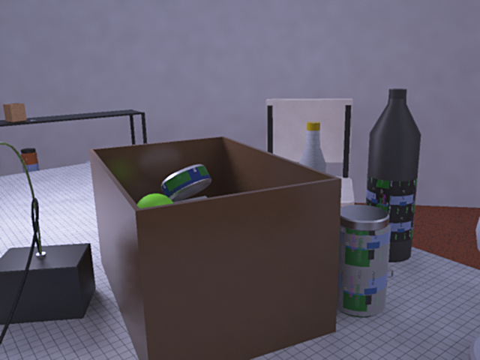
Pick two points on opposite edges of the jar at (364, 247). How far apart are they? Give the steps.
Actual span: about 16.1 cm
Endpoints: (361, 317), (366, 205)
Span in the image = sqrt((366 - 361)^2 + (317 - 205)^2) = 112 px
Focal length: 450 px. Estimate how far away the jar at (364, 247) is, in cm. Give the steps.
Depth = focal length * actual span / span in the image = 450 * 16.1 / 112 = 64.7 cm
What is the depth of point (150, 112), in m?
3.455
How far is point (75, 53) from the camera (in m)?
3.454
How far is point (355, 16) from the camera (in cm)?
298.9
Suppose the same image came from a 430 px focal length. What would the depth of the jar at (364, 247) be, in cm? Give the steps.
Depth = focal length * actual span / span in the image = 430 * 16.1 / 112 = 61.8 cm
